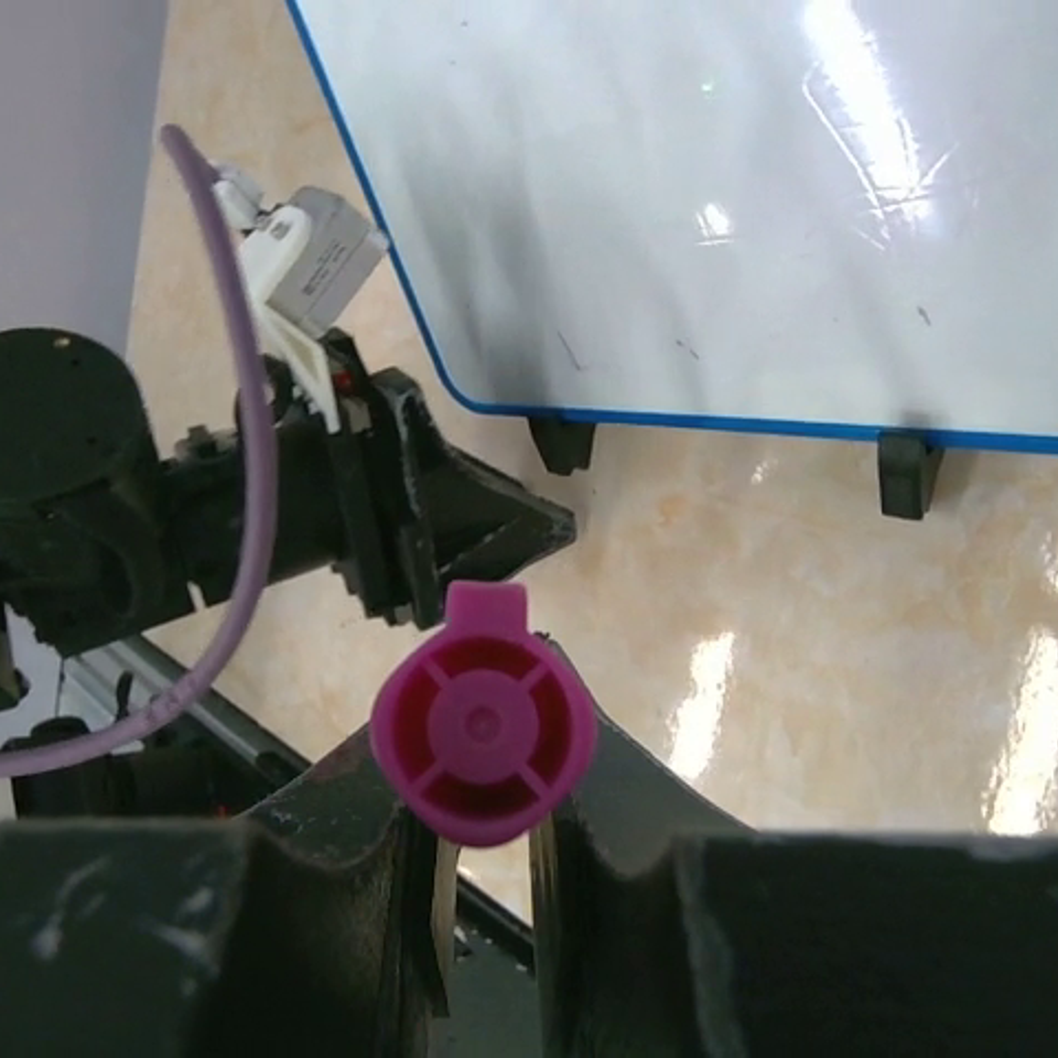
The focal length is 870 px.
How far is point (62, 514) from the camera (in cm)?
22.9
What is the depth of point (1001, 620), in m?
0.272
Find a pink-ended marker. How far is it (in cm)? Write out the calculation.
Location: (479, 739)
Opposite edges: (383, 776), (568, 660)
Size in pixels = √((568 - 383)² + (776 - 660)²) = 218 px
Physical size ≈ 1.9 cm
Distance = focal length · physical size / size in pixels = 870 · 1.9 / 218 = 7.6 cm
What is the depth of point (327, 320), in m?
0.288
